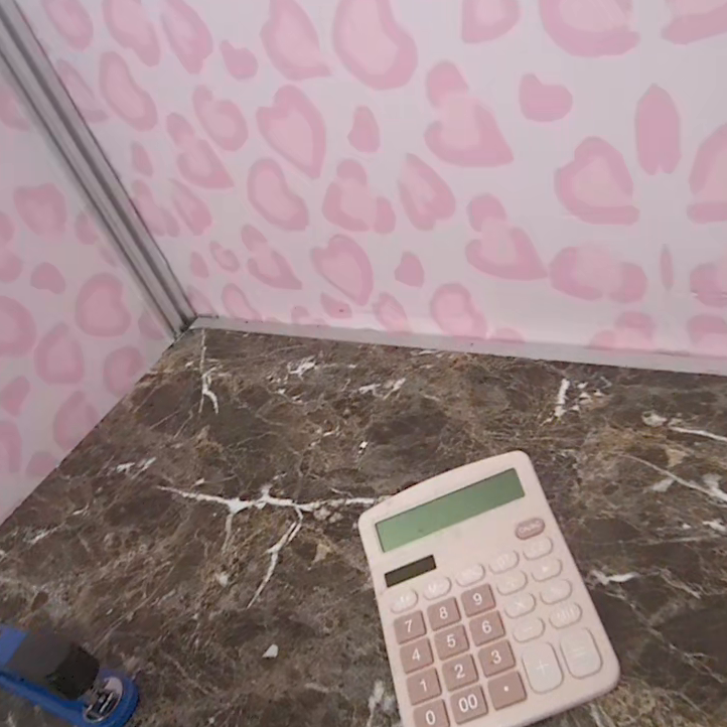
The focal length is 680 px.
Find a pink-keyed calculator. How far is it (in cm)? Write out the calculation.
Location: (496, 641)
Edges: (427, 481), (521, 726)
Apparent size = √((521 − 427)² + (726 − 481)²) = 262 px
True size ≈ 14.6 cm
Distance = focal length × true size ÷ apparent size = 680 × 14.6 ÷ 262 = 37.9 cm
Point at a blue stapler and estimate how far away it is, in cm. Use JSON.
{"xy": [40, 667], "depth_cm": 42.2}
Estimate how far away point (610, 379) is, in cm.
51.6
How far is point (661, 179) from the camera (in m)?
0.46
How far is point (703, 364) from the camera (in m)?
0.49
